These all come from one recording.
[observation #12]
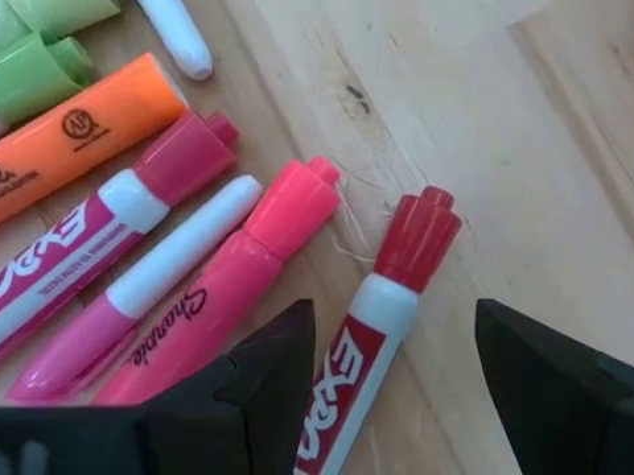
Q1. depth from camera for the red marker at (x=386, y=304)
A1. Roughly 0.111 m.

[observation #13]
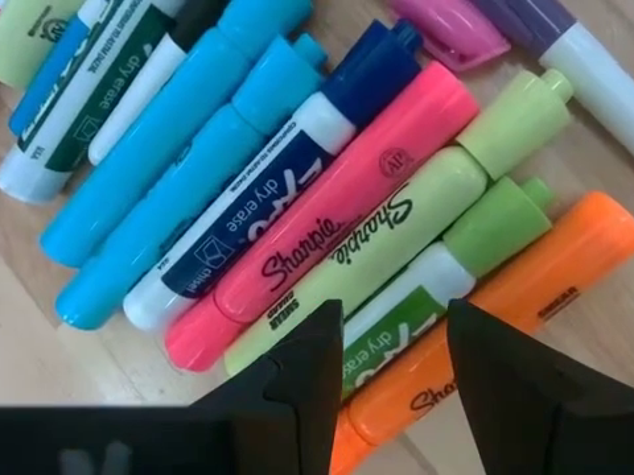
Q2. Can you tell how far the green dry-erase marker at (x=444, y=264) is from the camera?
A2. Roughly 0.110 m.

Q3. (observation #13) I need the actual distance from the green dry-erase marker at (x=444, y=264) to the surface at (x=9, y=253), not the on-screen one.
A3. Roughly 0.167 m.

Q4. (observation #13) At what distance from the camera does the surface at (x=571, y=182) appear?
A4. Roughly 0.111 m.

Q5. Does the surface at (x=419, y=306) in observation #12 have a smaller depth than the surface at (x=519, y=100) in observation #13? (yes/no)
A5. No.

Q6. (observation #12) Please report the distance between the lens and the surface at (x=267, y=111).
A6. Roughly 0.133 m.

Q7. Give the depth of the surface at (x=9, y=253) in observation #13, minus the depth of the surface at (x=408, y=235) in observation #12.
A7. 0.065 m.

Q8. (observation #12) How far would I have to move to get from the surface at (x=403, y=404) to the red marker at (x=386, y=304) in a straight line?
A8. Roughly 0.035 m.

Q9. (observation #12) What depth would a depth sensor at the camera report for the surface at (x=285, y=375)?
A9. Roughly 0.078 m.

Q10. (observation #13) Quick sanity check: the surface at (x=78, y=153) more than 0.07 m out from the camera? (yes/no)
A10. Yes.

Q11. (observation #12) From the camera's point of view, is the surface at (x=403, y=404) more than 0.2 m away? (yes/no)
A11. No.

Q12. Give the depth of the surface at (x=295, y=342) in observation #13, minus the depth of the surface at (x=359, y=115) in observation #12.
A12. -0.051 m.

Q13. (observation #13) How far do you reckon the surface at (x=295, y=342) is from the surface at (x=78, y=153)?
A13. Roughly 0.119 m.

